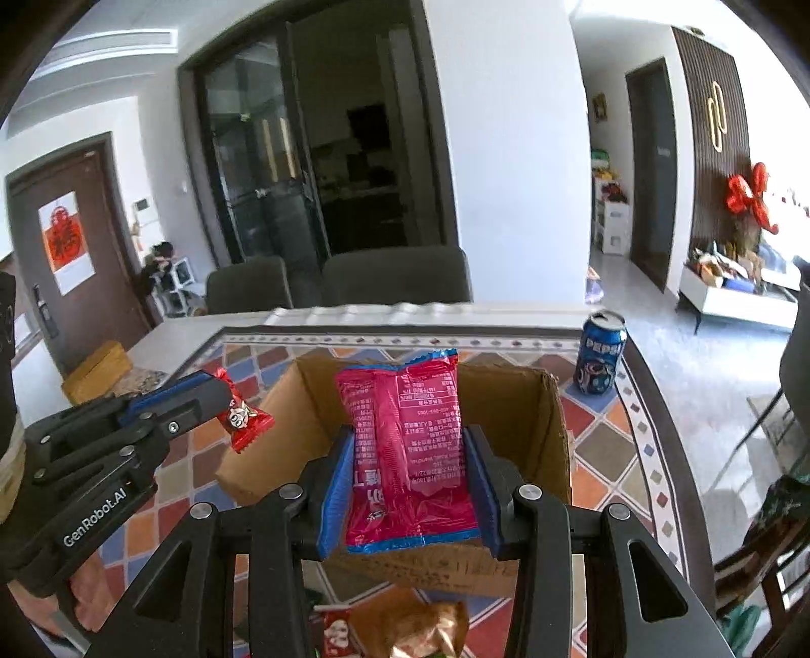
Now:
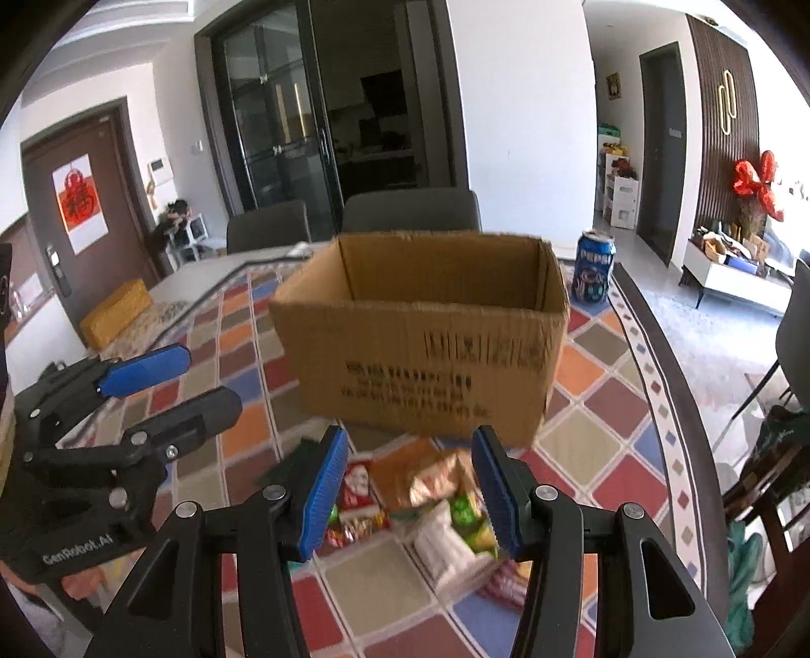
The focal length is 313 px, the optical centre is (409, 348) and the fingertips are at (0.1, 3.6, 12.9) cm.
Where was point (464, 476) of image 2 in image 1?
[442, 642]
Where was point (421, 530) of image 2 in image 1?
out of view
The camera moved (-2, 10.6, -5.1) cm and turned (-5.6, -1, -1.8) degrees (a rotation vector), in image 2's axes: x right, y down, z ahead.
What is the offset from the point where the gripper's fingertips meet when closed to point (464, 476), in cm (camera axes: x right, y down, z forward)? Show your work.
Match in image 1: (442, 642)
Lens distortion: too large to triangulate
Estimated depth ≈ 22.2 cm
Right of the camera ≈ 4.2 cm
Down from the camera ≈ 9.7 cm
From the fingertips = (right, down, depth) − fingertips = (4.2, 9.7, 22.2) − (0.1, 3.6, 12.9) = (4.1, 6.1, 9.3) cm
Between the fingers? no
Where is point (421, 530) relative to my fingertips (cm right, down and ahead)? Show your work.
Match in image 1: out of view, so can't triangulate
Estimated depth ≈ 20.2 cm
Right of the camera ≈ 0.9 cm
Down from the camera ≈ 13.3 cm
From the fingertips = (right, down, depth) − fingertips = (0.9, 13.3, 20.2) − (0.1, 3.6, 12.9) = (0.8, 9.7, 7.3) cm
Between the fingers? no
